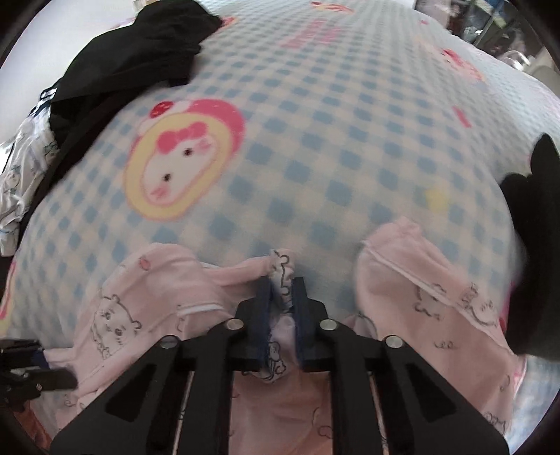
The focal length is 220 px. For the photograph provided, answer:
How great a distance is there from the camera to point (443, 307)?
0.088m

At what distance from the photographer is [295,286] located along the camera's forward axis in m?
0.104

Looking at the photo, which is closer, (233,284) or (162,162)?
(233,284)

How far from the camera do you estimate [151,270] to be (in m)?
0.107

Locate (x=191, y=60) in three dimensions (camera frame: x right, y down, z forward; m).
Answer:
(-0.114, -0.222, 0.200)

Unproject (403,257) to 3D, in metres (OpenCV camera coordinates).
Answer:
(0.067, 0.015, 0.101)

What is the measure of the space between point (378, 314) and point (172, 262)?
0.373 feet

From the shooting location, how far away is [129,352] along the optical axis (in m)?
0.084

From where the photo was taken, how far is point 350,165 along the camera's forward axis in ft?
0.457

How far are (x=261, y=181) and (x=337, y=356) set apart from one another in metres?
0.110

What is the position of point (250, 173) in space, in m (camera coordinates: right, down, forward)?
(-0.019, -0.038, 0.139)

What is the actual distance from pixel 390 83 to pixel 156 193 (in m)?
0.263

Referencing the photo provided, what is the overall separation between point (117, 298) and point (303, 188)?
0.452ft

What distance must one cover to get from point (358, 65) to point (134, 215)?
0.287 metres

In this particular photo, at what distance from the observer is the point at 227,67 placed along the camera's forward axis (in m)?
0.200

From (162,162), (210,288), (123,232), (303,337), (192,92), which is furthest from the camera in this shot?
(192,92)

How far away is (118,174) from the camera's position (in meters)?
0.145

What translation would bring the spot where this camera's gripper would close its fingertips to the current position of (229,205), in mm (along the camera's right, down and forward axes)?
(-32, -52, 2)

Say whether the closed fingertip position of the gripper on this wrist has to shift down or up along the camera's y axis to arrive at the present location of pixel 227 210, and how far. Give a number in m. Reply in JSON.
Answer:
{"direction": "up", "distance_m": 0.048}

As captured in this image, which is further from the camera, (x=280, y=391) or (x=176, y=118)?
(x=176, y=118)

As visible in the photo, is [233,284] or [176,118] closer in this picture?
[233,284]

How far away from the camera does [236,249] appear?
0.121 meters

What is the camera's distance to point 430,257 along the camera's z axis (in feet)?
0.326

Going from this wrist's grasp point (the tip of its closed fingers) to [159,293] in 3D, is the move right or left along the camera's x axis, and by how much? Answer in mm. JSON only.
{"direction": "left", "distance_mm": 67}

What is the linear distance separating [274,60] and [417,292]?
0.891 feet

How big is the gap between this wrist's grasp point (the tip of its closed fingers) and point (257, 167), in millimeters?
81

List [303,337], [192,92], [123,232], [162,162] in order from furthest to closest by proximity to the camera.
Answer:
1. [192,92]
2. [162,162]
3. [123,232]
4. [303,337]
